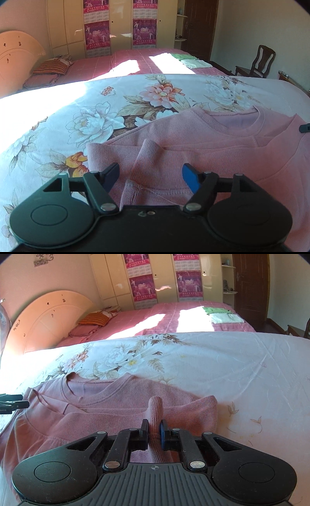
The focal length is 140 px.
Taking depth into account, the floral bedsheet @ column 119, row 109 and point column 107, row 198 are 20.8 centimetres apart.
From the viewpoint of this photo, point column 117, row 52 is 154.2 centimetres away.
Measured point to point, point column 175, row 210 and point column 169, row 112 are 21.1 centimetres apart.
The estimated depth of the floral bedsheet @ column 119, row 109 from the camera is 25.7 centimetres.
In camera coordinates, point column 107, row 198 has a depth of 6.7 centimetres.
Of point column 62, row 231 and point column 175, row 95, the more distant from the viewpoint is point column 175, row 95.
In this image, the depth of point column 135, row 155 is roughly 17.5 centimetres.
